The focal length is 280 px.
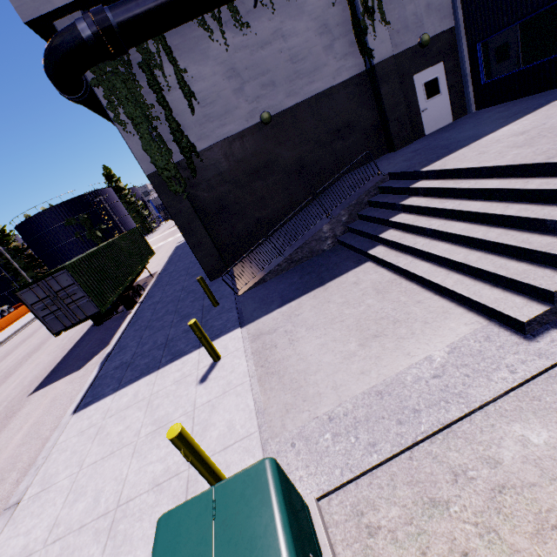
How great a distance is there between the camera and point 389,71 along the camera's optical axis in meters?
11.4

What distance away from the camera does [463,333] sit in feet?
14.6

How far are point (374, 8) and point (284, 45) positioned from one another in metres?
3.65

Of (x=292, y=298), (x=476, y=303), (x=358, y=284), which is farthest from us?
(x=292, y=298)

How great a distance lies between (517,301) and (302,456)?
3.94 meters

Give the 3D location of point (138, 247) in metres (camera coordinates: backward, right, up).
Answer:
(-19.47, -9.76, 2.16)

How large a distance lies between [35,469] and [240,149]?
1159 centimetres

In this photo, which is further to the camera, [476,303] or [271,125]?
[271,125]

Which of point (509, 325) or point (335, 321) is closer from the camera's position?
point (509, 325)

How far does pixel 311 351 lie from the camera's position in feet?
18.6

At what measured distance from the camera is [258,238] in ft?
42.2

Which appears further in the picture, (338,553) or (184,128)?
(184,128)

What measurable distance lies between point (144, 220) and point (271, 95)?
6862cm

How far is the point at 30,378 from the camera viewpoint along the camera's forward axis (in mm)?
12539

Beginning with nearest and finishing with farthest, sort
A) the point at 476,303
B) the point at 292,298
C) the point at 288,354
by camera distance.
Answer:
the point at 476,303 < the point at 288,354 < the point at 292,298

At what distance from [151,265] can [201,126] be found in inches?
691

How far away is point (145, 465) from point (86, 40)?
447 inches

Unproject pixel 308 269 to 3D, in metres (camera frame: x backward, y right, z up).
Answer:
(-9.23, 0.99, 0.30)

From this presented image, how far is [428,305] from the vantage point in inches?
211

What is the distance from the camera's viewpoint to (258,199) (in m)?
12.3

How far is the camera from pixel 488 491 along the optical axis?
111 inches

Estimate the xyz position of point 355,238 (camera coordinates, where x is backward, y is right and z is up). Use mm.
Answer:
(-9109, 2519, 1295)

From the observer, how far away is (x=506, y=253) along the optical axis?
4.85m
